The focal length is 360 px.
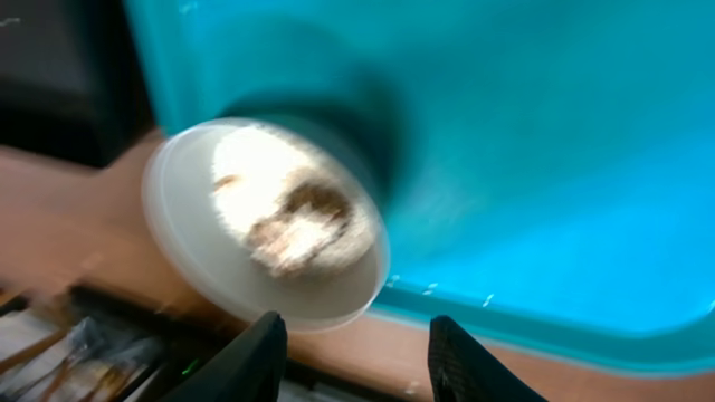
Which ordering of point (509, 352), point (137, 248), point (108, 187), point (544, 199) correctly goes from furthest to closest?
point (137, 248)
point (108, 187)
point (509, 352)
point (544, 199)

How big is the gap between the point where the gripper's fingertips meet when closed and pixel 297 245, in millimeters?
105

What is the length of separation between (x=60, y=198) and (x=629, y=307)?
391 mm

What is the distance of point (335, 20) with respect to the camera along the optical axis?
156mm

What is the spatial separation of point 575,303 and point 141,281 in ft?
1.076

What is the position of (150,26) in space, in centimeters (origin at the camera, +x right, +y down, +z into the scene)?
(-9.7, -8.2, 16.8)

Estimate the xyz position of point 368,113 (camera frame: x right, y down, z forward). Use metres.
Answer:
(0.005, -0.043, 0.175)

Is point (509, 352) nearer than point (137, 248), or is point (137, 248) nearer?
point (509, 352)

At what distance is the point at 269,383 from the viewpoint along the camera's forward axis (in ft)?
0.270

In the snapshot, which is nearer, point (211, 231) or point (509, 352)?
point (211, 231)

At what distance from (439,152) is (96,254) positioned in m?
0.303

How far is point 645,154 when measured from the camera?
0.150 meters

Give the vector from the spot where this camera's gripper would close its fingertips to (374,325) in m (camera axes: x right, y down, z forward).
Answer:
(0.012, 0.054, 0.163)

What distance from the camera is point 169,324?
0.314 metres

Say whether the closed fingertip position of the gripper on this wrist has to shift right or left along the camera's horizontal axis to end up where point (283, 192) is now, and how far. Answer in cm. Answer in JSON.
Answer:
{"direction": "left", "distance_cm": 3.8}

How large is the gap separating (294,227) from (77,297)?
0.926 ft

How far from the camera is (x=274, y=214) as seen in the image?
194 mm

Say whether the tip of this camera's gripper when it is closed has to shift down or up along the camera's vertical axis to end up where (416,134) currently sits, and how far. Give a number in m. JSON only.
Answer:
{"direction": "up", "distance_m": 0.066}

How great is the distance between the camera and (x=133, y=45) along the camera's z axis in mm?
176

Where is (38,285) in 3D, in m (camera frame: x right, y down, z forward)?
(-0.328, 0.085, 0.368)

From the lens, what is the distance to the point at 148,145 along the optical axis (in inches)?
8.83

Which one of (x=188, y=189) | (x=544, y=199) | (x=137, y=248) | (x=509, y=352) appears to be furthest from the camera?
(x=137, y=248)

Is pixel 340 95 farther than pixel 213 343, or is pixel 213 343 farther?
pixel 213 343

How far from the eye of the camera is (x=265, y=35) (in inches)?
6.64

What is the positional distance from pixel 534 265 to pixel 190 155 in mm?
191

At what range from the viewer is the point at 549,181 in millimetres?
167

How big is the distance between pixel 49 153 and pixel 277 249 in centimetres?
14.3
